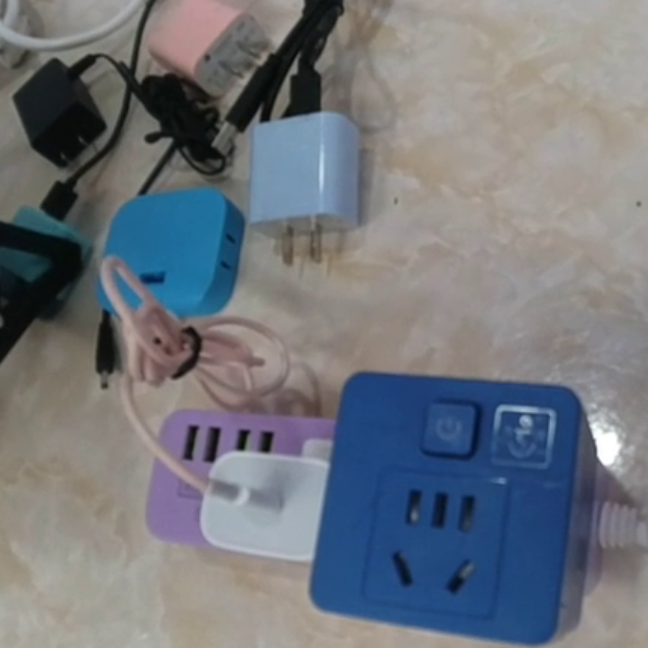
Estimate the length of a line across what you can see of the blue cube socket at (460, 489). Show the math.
Actual span: about 5.8 cm
Endpoints: (440, 631), (476, 381)
Apparent span = sqrt((476 - 440)^2 + (631 - 381)^2) = 253 px
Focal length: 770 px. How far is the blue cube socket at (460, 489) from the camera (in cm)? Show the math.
Distance = focal length * actual span / apparent span = 770 * 5.8 / 253 = 17.7 cm
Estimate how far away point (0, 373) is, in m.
0.354
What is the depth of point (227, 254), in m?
0.316
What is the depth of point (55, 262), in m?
0.330
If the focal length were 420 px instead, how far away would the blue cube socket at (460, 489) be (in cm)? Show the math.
Distance = focal length * actual span / apparent span = 420 * 5.8 / 253 = 9.6 cm
